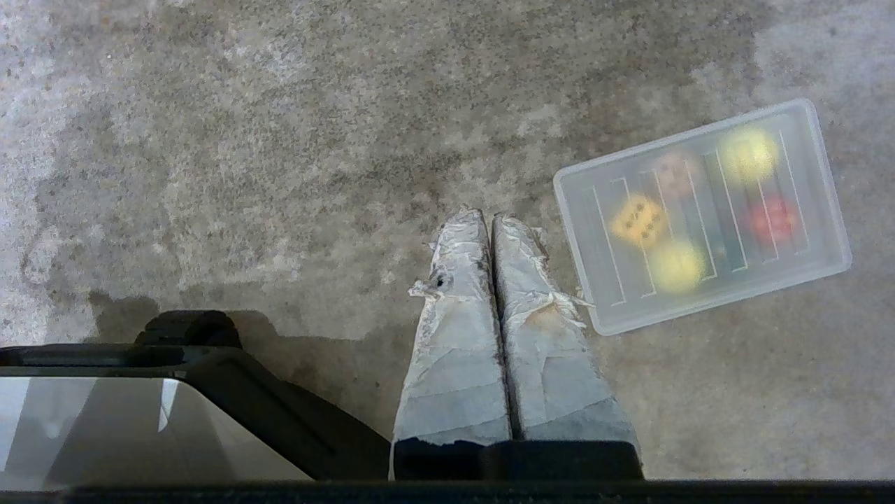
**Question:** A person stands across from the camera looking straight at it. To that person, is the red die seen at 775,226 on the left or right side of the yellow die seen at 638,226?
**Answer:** left

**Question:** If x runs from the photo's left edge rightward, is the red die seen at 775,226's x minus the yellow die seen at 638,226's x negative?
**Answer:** no

